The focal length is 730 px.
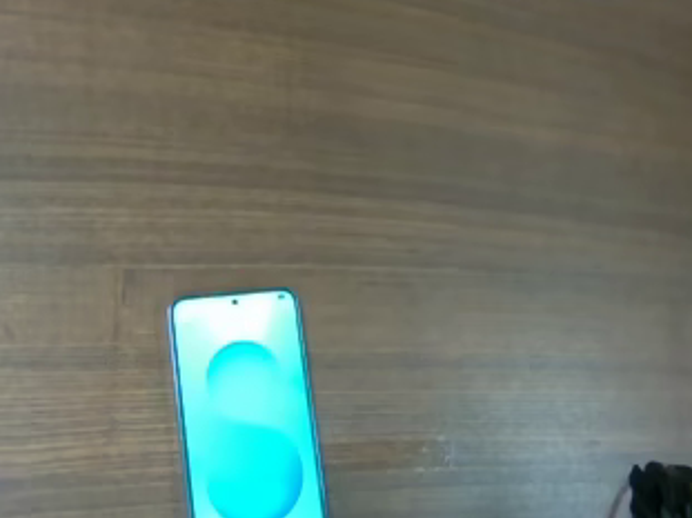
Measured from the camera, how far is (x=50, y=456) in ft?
1.107

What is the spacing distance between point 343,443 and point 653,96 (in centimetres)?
35.1

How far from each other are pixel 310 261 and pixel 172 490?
0.142 meters

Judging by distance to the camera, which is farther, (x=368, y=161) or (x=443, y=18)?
(x=443, y=18)

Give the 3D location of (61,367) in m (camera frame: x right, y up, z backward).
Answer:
(-0.139, -0.053, -0.347)

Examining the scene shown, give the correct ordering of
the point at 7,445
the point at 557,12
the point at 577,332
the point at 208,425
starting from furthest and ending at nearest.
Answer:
the point at 557,12
the point at 577,332
the point at 208,425
the point at 7,445

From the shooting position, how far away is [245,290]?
39.1 cm

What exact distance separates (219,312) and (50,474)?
11.2 cm

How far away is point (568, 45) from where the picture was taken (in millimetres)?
519

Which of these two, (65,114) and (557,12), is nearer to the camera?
(65,114)

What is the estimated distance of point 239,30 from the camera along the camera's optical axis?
42.1 cm

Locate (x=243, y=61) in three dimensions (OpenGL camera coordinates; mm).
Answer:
(-60, 116, -418)

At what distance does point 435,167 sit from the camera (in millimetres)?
454

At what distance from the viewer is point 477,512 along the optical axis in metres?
0.419

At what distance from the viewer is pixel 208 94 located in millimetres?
405

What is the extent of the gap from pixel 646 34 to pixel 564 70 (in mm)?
93

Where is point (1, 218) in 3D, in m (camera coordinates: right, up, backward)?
(-0.171, 0.020, -0.350)

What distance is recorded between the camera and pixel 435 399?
42.3 cm

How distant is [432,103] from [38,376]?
0.931ft

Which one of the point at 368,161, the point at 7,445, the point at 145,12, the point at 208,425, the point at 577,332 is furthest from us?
the point at 577,332

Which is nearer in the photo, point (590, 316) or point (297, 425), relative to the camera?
point (297, 425)

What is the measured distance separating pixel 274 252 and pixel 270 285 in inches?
0.76

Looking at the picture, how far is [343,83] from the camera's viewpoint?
0.441 meters
